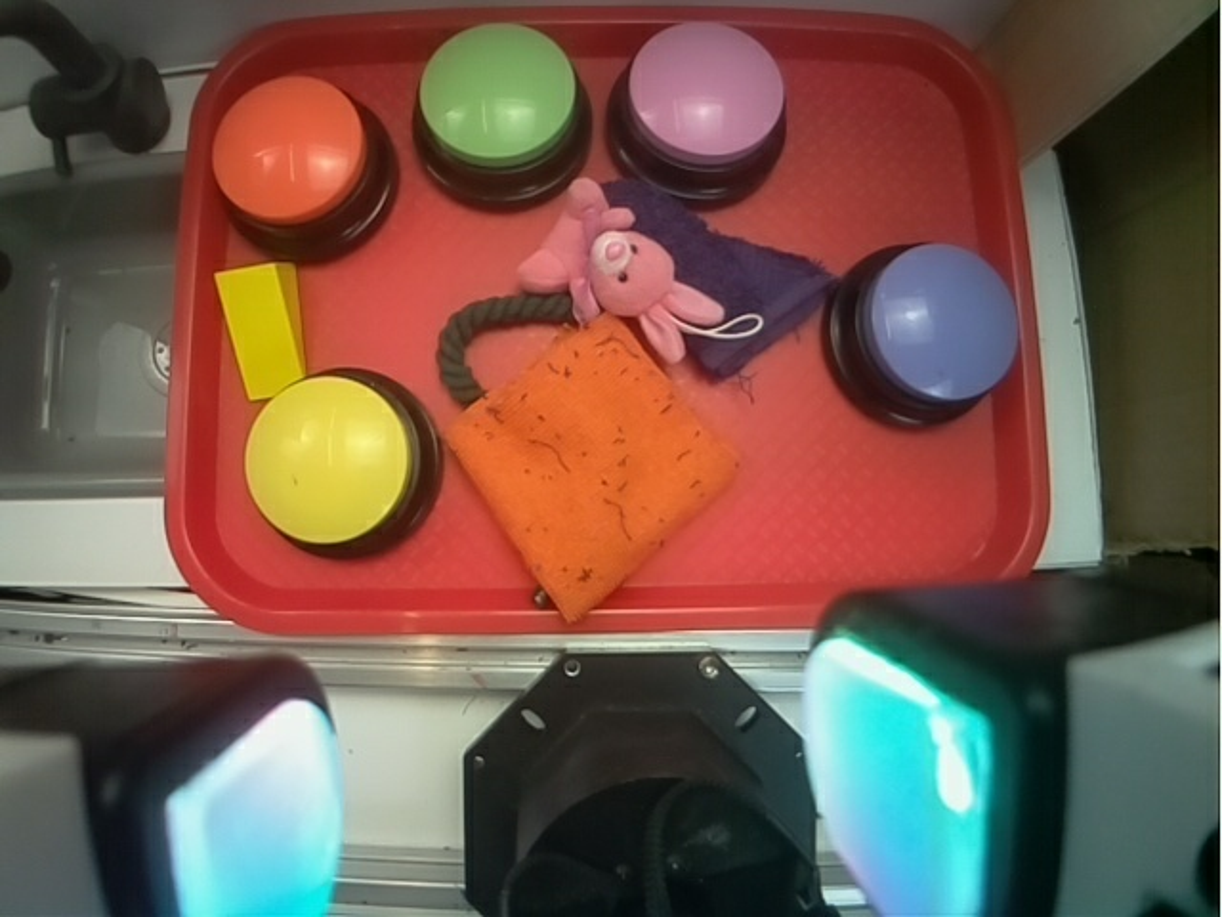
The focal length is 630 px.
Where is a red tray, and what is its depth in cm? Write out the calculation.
Location: (842, 505)
Edges: (174, 325), (1033, 314)
Span in the image = sqrt((1033 - 174)^2 + (325 - 314)^2) = 859 px
Real span: about 41.0 cm
Depth = focal length * real span / span in the image = 630 * 41.0 / 859 = 30.1 cm
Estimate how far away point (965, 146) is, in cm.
31.2
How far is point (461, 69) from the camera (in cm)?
27.0
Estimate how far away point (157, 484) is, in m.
0.293
